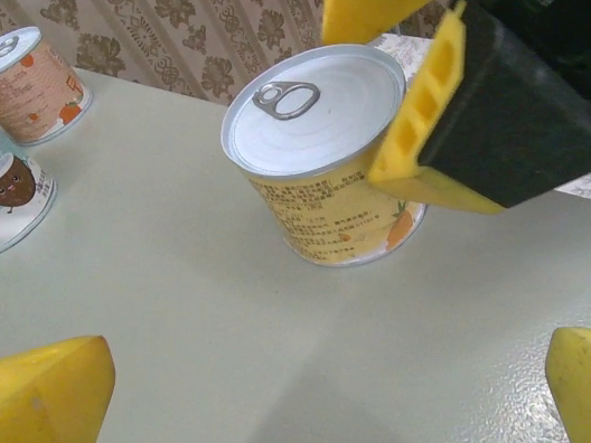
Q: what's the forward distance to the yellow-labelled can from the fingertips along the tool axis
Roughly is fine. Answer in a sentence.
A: Projected onto the approach axis, the distance from the fingertips to the yellow-labelled can comes to 0.09 m.
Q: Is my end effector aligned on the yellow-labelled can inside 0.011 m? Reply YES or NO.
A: NO.
